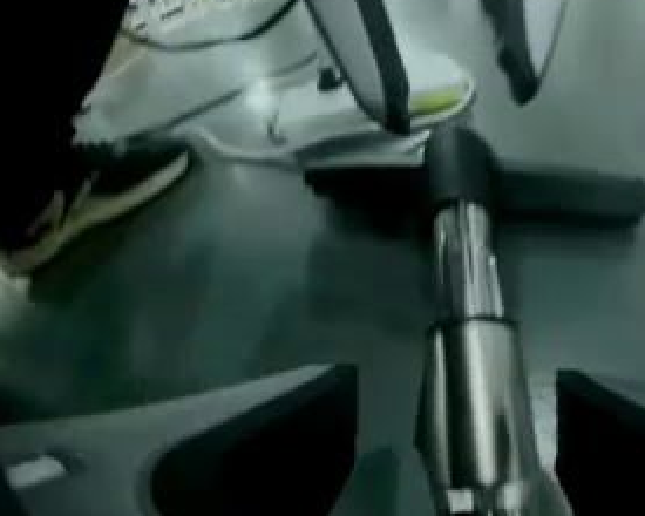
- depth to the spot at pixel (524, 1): 8.1 cm
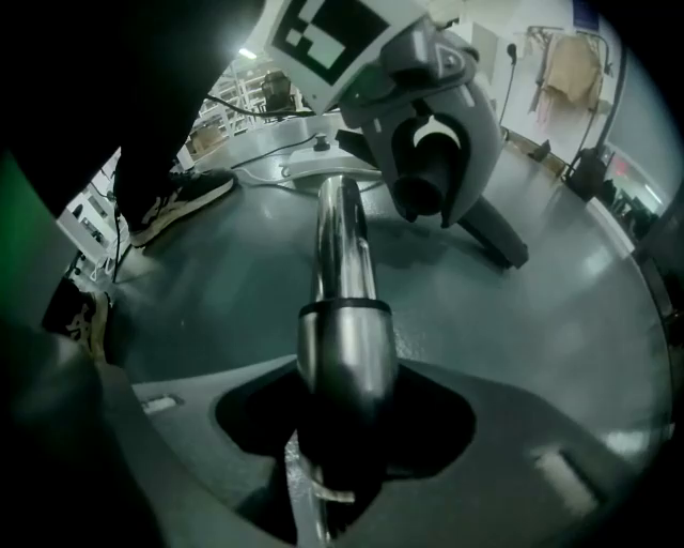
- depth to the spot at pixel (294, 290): 14.6 cm
